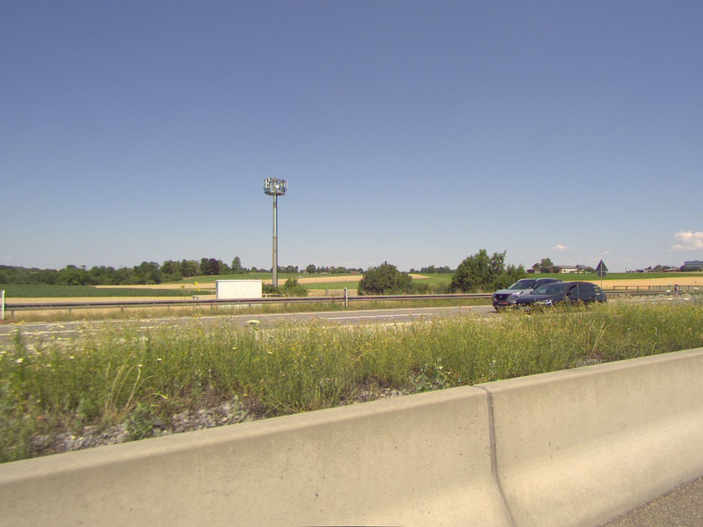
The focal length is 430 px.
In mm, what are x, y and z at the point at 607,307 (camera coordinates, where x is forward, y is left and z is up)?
(6033, -3592, -597)

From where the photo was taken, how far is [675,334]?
5005 mm

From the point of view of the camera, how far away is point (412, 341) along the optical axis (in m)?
4.14

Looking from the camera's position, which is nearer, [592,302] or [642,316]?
[642,316]

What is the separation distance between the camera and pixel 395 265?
3048 inches

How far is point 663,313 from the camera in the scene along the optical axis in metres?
5.74

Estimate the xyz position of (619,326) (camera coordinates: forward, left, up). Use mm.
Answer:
(5939, -3691, -839)

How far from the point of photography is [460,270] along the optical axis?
60.8 m

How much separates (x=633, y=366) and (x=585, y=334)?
1.98 meters

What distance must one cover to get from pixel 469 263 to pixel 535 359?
58698 millimetres

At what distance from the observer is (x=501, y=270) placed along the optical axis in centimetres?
5773

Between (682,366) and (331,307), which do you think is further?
(331,307)

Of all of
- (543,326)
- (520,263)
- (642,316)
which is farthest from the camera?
(520,263)

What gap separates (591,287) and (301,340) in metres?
5.61

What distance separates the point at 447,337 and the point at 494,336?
0.40 metres

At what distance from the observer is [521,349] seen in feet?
11.8

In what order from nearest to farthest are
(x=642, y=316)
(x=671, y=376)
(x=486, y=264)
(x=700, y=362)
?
1. (x=671, y=376)
2. (x=700, y=362)
3. (x=642, y=316)
4. (x=486, y=264)

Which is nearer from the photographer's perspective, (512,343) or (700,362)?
(512,343)

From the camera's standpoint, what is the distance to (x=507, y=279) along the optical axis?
56035 mm

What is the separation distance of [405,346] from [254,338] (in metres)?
1.45

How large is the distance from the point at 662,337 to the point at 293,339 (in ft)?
15.5

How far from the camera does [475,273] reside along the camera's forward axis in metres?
60.0

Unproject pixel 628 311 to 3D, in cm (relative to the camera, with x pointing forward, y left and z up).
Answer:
(608, -391, -65)
